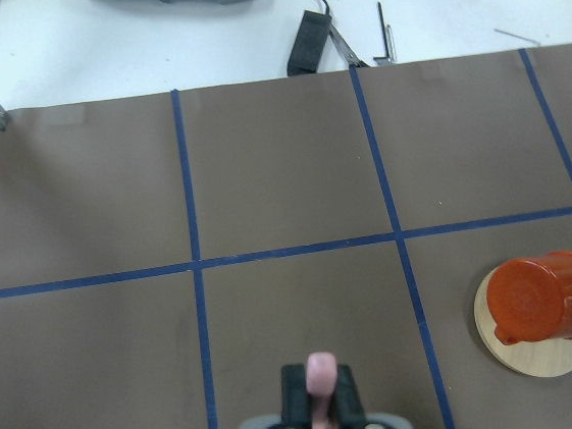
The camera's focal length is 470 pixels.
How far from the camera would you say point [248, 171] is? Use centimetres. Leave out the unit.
58.0
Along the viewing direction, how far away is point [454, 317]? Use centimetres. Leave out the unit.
52.1
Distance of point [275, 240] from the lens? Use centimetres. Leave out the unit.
54.9
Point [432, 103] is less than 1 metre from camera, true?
yes
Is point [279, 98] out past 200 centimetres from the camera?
no
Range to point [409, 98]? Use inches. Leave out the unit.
24.6
